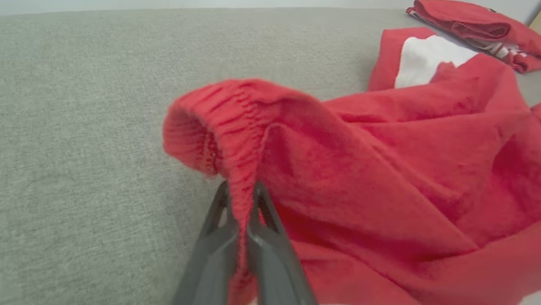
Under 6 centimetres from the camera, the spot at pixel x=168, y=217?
No
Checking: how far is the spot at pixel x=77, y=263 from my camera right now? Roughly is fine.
11 centimetres
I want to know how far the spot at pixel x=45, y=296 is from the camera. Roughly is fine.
10 centimetres
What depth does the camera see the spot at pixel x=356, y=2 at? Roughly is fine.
72 centimetres
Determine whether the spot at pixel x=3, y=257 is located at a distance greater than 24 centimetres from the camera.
No
